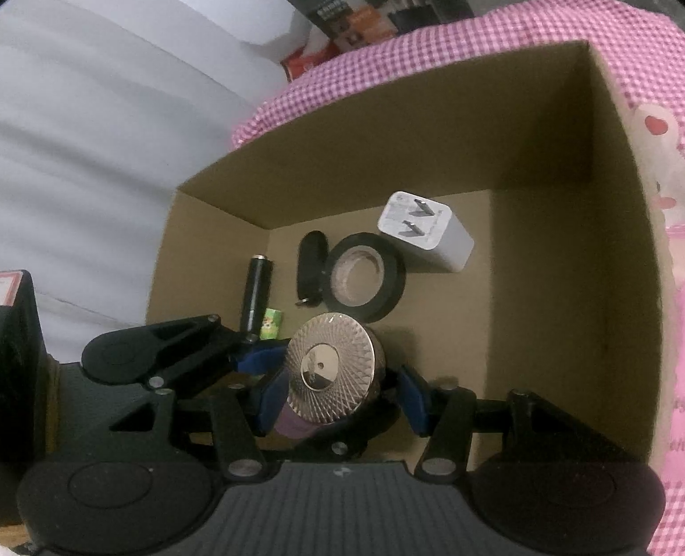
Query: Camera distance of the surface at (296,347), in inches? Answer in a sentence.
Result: The depth of the surface at (296,347) is 6 in.
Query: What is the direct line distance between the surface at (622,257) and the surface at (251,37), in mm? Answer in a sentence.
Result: The real-world distance between the surface at (622,257) and the surface at (251,37) is approximately 1324 mm.
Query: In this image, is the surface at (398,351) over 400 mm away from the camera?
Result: no
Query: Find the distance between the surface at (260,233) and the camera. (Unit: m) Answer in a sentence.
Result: The surface at (260,233) lies at roughly 0.32 m from the camera.
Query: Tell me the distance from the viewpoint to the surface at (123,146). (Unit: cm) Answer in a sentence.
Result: Relative to the camera, the surface at (123,146) sits at a depth of 88 cm.
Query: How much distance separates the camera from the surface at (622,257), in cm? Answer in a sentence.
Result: Relative to the camera, the surface at (622,257) sits at a depth of 10 cm.
